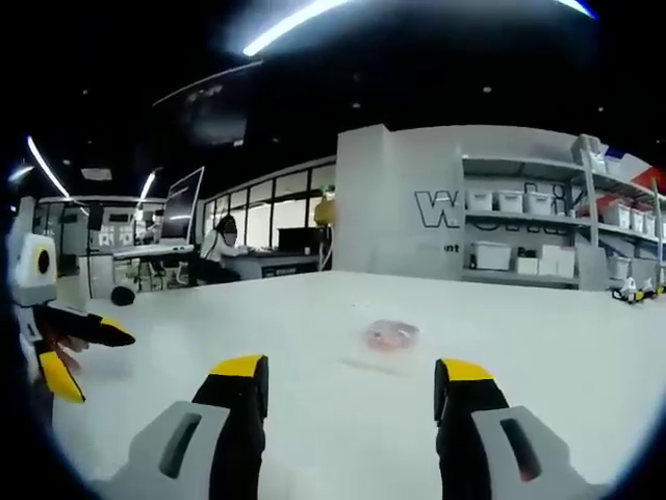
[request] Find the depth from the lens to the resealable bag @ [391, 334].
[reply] 30 centimeters
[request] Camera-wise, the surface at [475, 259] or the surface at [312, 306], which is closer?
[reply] the surface at [312, 306]
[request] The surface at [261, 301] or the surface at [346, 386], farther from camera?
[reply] the surface at [261, 301]
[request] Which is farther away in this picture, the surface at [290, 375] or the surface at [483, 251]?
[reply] the surface at [483, 251]
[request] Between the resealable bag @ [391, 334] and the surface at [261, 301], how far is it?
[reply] 37 centimeters
